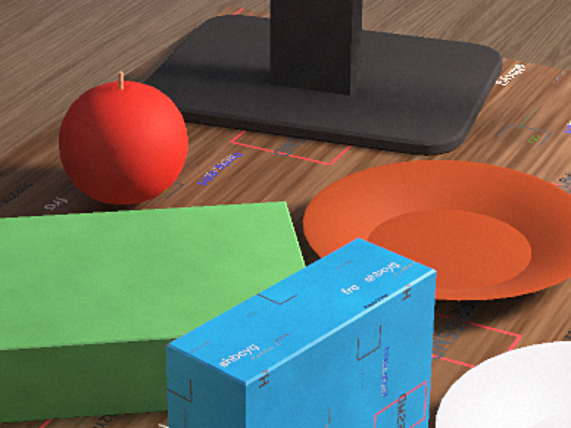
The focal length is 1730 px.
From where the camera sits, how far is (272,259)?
2.860ft

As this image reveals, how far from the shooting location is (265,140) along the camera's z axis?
1.091 meters

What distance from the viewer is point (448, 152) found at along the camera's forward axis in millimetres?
1076

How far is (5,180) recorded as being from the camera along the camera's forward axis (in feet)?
3.412

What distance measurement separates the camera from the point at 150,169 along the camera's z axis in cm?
97.9

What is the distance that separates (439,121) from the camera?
1.094m

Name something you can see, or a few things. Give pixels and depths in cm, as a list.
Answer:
- box (74, 302): 83.4 cm

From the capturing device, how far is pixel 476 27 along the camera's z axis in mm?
2920

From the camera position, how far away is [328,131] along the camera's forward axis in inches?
42.65
